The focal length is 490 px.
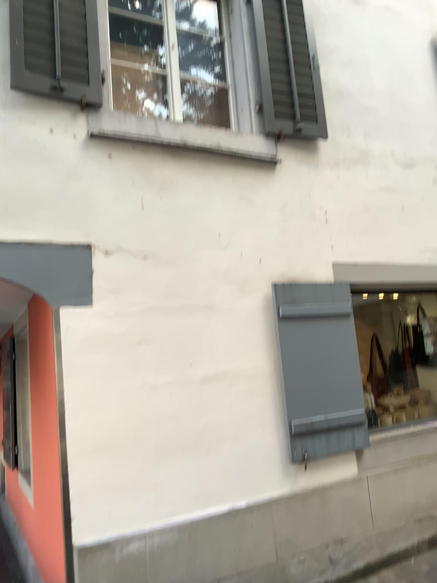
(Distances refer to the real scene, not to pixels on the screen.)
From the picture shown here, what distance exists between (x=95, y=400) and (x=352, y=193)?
261 centimetres

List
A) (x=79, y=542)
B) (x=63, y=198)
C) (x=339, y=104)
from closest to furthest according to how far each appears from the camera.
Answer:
1. (x=79, y=542)
2. (x=63, y=198)
3. (x=339, y=104)

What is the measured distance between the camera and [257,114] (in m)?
3.68

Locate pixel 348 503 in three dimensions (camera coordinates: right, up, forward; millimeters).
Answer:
(901, -1492, 3398)

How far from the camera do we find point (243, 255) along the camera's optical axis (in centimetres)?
339

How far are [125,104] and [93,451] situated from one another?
2.40 meters

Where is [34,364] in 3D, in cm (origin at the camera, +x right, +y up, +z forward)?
(-110, -44, 289)

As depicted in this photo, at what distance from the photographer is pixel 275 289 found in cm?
340

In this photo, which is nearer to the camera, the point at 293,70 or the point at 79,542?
the point at 79,542

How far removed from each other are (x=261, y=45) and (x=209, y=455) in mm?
3007

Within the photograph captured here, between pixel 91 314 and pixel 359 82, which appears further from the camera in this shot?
pixel 359 82

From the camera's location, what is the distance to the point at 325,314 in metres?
3.54

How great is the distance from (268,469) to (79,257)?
1808 millimetres

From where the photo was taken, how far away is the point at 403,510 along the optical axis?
3.63m

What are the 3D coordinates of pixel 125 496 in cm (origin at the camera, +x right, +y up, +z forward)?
(-53, -116, 272)

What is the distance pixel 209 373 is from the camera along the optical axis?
3129 mm

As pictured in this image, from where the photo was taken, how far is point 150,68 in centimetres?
365

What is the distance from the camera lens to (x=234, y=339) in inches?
128

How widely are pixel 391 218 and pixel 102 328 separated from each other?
8.62 feet

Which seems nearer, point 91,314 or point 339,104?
point 91,314

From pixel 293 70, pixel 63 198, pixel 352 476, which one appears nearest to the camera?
pixel 63 198

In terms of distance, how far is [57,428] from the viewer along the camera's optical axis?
2785mm

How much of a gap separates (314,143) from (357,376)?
1844 millimetres
